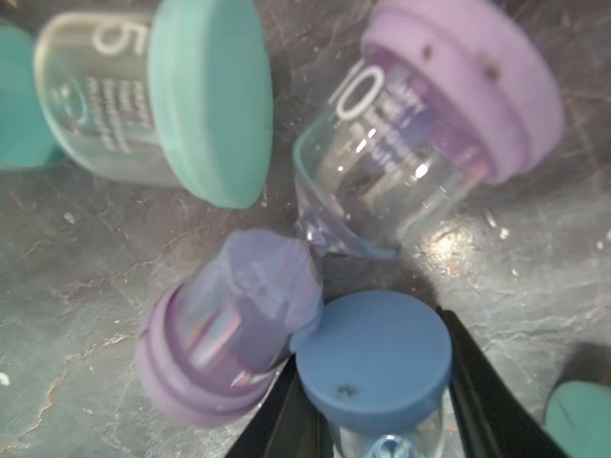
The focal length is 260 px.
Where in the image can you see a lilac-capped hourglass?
(382, 150)

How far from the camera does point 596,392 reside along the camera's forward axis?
94mm

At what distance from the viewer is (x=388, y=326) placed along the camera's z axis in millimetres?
81

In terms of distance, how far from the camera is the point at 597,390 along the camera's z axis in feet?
0.310

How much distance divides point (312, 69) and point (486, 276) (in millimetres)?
89

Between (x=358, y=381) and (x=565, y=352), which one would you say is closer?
(x=358, y=381)

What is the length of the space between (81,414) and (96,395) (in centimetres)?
1.1

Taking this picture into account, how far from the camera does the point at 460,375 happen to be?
0.228 ft

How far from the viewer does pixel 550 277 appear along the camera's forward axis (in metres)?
0.090

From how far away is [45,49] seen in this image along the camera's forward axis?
5.5 cm

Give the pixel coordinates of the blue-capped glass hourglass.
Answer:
[373, 356]

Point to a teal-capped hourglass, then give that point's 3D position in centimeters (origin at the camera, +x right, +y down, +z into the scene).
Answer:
(167, 99), at (-2.8, -2.5, 5.2)

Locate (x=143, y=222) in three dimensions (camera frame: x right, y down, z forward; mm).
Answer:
(-56, -2, 89)

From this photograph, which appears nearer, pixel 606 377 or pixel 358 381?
pixel 358 381

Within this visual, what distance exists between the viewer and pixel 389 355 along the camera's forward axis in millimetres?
76

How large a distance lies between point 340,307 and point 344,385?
0.022m

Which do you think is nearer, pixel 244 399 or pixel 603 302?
pixel 244 399

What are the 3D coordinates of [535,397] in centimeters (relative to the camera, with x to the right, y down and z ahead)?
(9.3, 6.4, 10.3)

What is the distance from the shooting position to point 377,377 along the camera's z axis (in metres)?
0.072

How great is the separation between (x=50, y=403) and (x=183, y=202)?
0.095 meters
